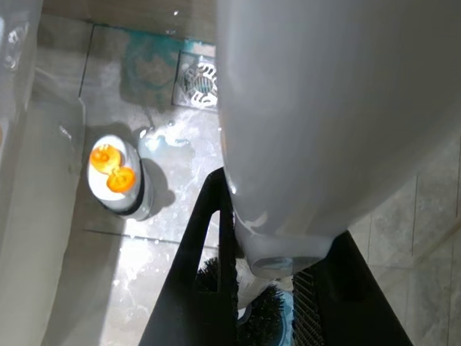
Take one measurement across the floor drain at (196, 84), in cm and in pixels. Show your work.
Physical size ≈ 9.9 cm
Edges: (193, 108), (201, 55)
Size in the image = √((201 − 193)² + (108 − 55)²) = 54 px
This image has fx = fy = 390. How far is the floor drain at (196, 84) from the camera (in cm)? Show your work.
Depth = focal length × physical size ÷ size in the image = 390 × 9.9 ÷ 54 = 71.5 cm
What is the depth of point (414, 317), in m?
0.667
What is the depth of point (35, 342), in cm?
59.2
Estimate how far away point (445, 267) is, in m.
0.683
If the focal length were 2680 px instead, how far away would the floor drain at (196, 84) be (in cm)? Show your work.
Depth = focal length × physical size ÷ size in the image = 2680 × 9.9 ÷ 54 = 491.3 cm
